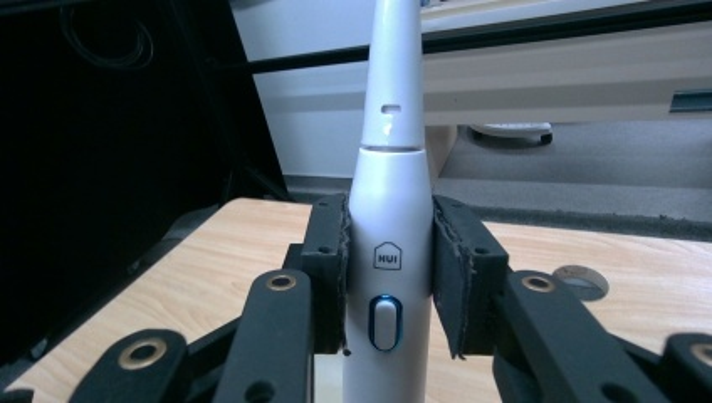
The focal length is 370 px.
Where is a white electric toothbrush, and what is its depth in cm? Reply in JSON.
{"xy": [392, 197], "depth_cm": 8.9}
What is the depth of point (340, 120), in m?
1.60
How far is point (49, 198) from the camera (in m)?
1.05
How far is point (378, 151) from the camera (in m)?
0.09
